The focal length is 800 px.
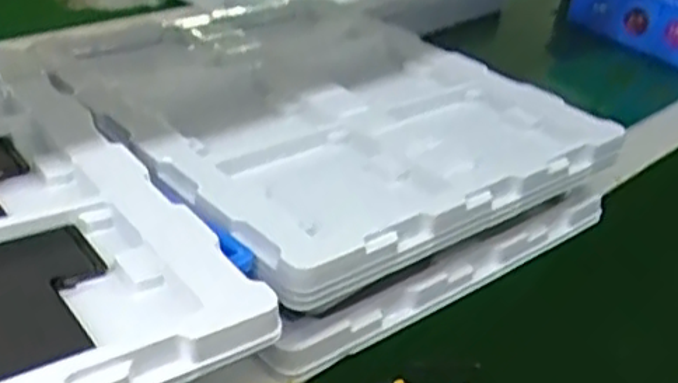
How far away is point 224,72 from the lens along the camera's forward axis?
1.924ft

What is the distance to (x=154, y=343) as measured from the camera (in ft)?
0.97

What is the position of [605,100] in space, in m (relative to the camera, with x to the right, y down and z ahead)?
(0.359, -0.122, 1.084)

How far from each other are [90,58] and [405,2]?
20.78 inches

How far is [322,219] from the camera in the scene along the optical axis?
1.353ft

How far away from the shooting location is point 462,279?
46.9cm

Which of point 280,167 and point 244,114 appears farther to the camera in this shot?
point 244,114

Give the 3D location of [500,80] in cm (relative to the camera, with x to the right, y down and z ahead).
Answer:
(12.3, -8.4, 61.2)

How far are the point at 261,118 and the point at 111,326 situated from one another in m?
0.24

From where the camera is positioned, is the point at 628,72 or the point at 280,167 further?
the point at 628,72

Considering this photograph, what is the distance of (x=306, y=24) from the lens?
27.69 inches

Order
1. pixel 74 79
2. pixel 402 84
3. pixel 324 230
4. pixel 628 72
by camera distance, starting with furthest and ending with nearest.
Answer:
1. pixel 628 72
2. pixel 402 84
3. pixel 74 79
4. pixel 324 230

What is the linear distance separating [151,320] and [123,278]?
0.03 m

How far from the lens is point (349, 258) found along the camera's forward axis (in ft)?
1.26

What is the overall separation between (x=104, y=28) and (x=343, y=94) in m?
0.21

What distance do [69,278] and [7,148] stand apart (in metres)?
0.13

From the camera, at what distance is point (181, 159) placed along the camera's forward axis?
17.71 inches

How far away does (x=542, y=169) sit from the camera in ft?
1.62

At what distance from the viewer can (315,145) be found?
49.3 cm

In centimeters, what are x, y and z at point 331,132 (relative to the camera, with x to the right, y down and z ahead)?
(-0.5, -3.7, 50.7)

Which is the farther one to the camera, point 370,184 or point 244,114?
point 244,114

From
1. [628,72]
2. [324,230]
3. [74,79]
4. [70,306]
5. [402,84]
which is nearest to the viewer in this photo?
[70,306]

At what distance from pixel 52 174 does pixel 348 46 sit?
31.1cm
